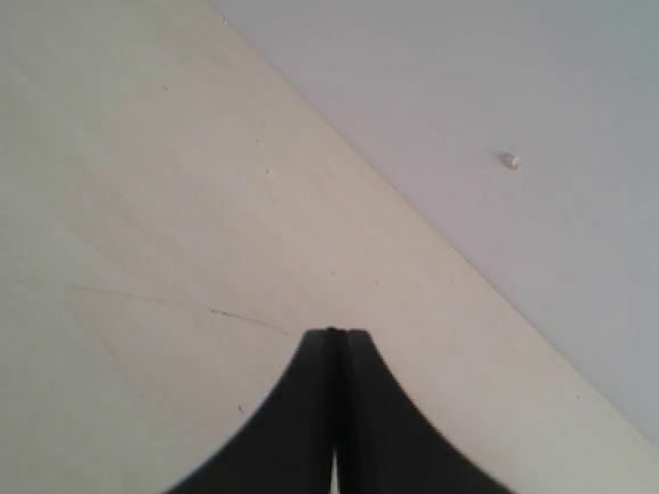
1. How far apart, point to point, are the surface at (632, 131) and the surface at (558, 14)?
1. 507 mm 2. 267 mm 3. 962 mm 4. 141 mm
4
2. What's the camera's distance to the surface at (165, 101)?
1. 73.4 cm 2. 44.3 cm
2
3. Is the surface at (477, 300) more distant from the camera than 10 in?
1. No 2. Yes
2
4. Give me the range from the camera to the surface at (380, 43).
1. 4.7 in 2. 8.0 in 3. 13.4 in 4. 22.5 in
4
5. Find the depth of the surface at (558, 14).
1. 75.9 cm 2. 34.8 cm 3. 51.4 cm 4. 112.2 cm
3
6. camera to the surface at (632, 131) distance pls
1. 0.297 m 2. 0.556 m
2
